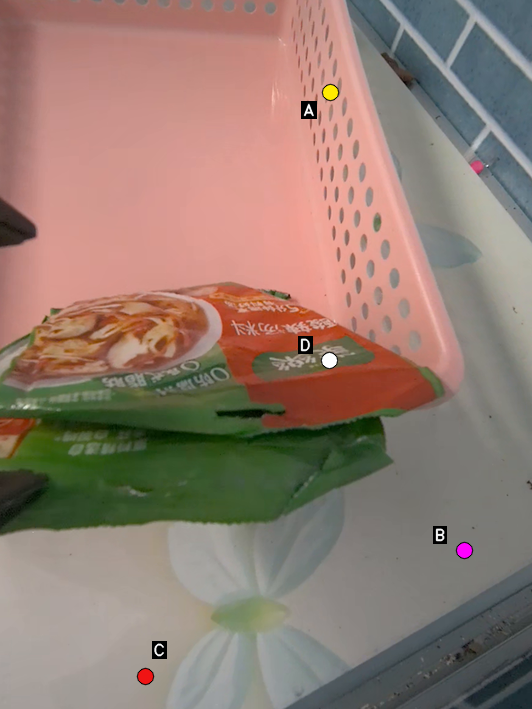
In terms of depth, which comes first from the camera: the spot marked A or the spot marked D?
spot marked D
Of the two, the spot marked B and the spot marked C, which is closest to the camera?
spot marked C
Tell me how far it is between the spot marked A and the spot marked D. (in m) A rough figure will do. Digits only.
0.19
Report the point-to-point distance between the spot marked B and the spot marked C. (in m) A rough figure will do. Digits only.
0.15
